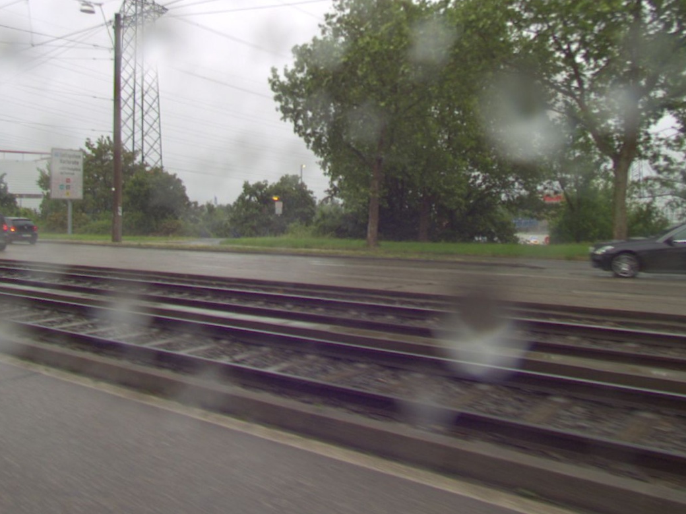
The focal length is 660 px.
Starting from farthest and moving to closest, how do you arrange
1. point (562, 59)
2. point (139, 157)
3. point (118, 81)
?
point (139, 157) → point (118, 81) → point (562, 59)

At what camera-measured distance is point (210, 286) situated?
45.1 feet

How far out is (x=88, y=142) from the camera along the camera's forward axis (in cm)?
5720

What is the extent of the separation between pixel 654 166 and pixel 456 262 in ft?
37.4

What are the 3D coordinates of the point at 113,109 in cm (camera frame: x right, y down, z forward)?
(-1204, -749, 3307)

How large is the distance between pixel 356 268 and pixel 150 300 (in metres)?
9.17

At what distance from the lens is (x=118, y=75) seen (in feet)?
108

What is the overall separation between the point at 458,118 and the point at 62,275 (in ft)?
71.3

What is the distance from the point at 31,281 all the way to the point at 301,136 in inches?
596

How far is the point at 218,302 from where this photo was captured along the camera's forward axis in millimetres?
12076

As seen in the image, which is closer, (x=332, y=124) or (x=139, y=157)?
(x=332, y=124)

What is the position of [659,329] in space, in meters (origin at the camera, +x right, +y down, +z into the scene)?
(4.02, 0.88, 9.00)

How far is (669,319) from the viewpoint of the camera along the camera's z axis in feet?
30.1

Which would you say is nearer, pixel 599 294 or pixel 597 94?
pixel 599 294

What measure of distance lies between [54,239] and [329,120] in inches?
939

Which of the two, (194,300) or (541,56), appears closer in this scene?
(194,300)

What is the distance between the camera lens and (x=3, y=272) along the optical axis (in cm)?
1719

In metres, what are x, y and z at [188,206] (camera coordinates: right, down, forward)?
(-14.02, -4.40, 58.23)

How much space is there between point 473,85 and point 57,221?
125ft

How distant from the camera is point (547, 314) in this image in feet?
32.5

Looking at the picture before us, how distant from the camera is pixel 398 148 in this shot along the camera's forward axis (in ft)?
88.4

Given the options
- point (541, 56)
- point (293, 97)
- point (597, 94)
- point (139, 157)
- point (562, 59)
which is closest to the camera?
point (541, 56)

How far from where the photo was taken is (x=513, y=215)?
5134 centimetres
